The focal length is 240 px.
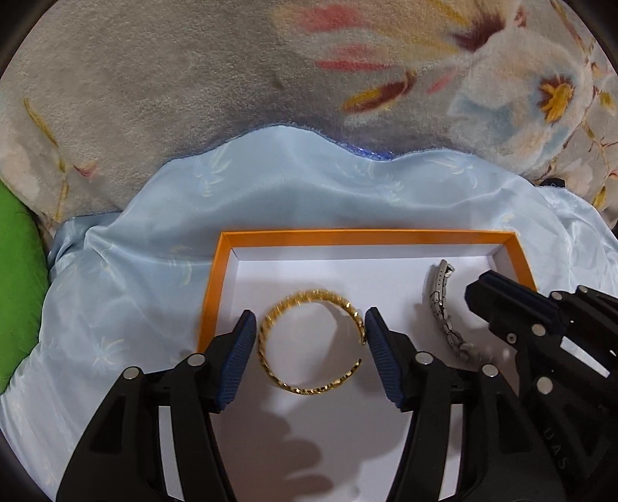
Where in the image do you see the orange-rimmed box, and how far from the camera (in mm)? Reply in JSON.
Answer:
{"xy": [370, 236], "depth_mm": 132}

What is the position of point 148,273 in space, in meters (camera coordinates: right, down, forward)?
(-0.121, 0.017, 0.148)

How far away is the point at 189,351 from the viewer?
126mm

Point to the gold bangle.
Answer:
(309,343)

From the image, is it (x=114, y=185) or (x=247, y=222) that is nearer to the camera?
(x=247, y=222)

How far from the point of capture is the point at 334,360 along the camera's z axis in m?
0.120

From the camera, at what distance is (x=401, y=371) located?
0.231 feet

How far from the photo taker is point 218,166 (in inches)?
5.43

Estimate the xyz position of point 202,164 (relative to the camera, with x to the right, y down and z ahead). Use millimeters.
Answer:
(-73, -59, 143)

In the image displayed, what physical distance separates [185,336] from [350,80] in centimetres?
19.9

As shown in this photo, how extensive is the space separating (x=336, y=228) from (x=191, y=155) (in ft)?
0.410

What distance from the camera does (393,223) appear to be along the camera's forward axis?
0.426 ft

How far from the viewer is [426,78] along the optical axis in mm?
120

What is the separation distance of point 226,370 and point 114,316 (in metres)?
0.130

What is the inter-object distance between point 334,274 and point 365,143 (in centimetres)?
10.7

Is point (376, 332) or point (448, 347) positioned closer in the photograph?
point (376, 332)

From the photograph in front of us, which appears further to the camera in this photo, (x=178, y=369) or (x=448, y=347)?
(x=448, y=347)

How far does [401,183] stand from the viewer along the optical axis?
0.435ft

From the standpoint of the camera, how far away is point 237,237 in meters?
0.135
